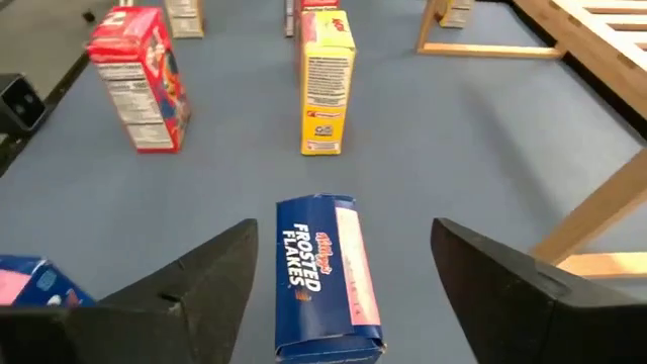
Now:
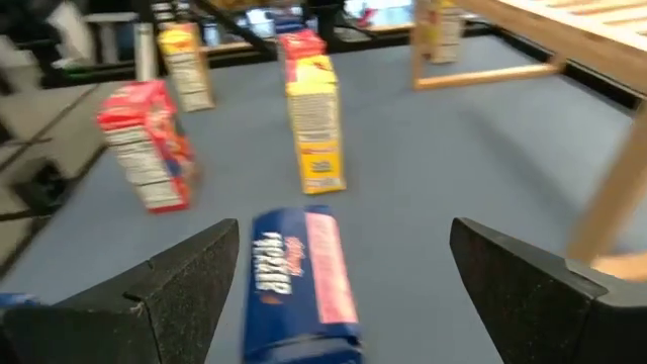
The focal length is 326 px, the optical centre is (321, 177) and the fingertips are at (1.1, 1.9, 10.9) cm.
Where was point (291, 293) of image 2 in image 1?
[320, 291]
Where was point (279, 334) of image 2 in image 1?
[311, 331]
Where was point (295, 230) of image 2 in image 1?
[322, 224]
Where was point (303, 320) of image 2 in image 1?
[334, 319]
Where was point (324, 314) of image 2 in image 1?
[353, 315]
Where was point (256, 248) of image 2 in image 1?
[287, 239]
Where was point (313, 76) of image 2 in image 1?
[332, 37]
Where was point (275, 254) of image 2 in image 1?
[305, 248]
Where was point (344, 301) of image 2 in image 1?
[370, 304]
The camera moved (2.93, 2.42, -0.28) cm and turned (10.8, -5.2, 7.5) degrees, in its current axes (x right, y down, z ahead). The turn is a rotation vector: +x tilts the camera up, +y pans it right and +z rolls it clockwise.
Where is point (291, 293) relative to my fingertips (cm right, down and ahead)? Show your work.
Same point in image 1: (320, 291)
Lens distortion: small
Corrected for the turn = (320, 291) rotated by (-10.8, 5.2, -7.5) degrees = (372, 364)
Disparity in x = 372 - 291 = 81 px
Pixels from centre = 372 - 321 = 51 px
Depth = (focal length * move right - pixels from centre * move ahead) / disparity = (326 * 2.93 - 51 * (-0.28)) / 81 = (955.18 - (-14.28)) / 81 = 969.46 / 81 = 12.0 cm
Right of the camera = (x - centre x) * depth / focal length = (291 - 321) * 12.0 / 326 = -1.1 cm
Down from the camera = (y - centre y) * depth / focal length = (293 - 177) * 12.0 / 326 = 4.3 cm
From the fingertips = (right, down, depth) - fingertips = (-1.1, 4.3, 12.0) - (1.1, 1.9, 10.9) = (-2.2, 2.4, 1.1) cm
If I closed now, would that point be between the fingertips? no
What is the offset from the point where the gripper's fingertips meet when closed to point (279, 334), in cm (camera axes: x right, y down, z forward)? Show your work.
Same point in image 1: (311, 331)
Lens distortion: small
Corrected for the turn = (311, 331) rotated by (-10.8, 5.2, -7.5) degrees = (368, 413)
Disparity in x = 368 - 279 = 89 px
Pixels from centre = 368 - 321 = 47 px
Depth = (focal length * move right - pixels from centre * move ahead) / disparity = (326 * 2.93 - 47 * (-0.28)) / 89 = (955.18 - (-13.16)) / 89 = 968.34 / 89 = 10.9 cm
Right of the camera = (x - centre x) * depth / focal length = (279 - 321) * 10.9 / 326 = -1.4 cm
Down from the camera = (y - centre y) * depth / focal length = (334 - 177) * 10.9 / 326 = 5.2 cm
From the fingertips = (right, down, depth) - fingertips = (-1.4, 5.2, 10.9) - (1.1, 1.9, 10.9) = (-2.5, 3.3, 0.0) cm
If I closed now, would that point be between the fingertips? no
